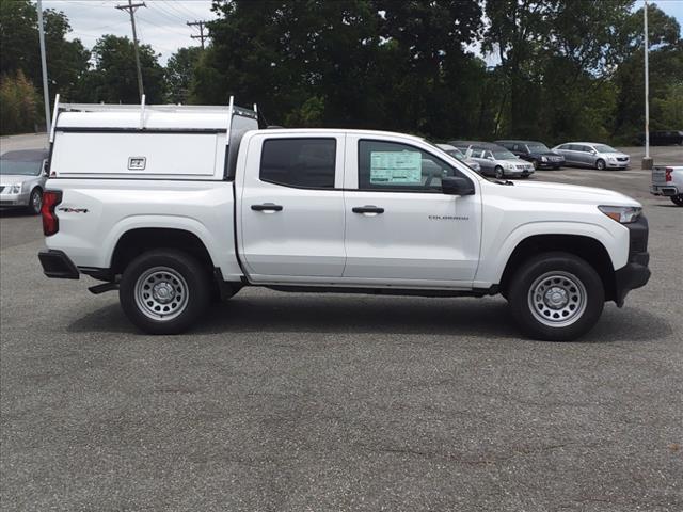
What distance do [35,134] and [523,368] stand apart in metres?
68.1

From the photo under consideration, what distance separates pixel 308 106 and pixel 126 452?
179 feet

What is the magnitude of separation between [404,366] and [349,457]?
165 cm

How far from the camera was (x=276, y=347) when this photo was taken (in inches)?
241

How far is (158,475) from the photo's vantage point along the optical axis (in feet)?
12.5

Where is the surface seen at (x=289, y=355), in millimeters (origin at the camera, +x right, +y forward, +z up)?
(-454, 5867, -874)

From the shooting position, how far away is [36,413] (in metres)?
4.75

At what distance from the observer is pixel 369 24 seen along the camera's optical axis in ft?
165

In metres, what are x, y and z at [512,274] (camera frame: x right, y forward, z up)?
(1.64, 6.41, -0.18)

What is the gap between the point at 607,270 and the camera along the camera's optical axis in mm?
6297

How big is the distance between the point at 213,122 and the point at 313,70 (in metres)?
46.0

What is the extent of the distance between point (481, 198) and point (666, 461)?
9.63 feet

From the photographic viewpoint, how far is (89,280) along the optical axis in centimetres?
966

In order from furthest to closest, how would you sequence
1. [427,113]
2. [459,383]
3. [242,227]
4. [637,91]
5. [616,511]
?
[637,91]
[427,113]
[242,227]
[459,383]
[616,511]

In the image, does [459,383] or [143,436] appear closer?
[143,436]

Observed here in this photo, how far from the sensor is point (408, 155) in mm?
6340

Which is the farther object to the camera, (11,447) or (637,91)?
(637,91)

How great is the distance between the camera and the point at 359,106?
5309 centimetres

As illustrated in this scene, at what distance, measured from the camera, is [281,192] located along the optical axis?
6.33 meters

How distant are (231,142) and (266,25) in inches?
1721

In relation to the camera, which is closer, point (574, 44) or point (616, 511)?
point (616, 511)

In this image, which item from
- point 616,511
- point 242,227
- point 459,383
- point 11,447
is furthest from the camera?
point 242,227

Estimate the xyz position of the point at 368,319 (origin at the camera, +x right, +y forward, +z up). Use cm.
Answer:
(29, 713, -68)
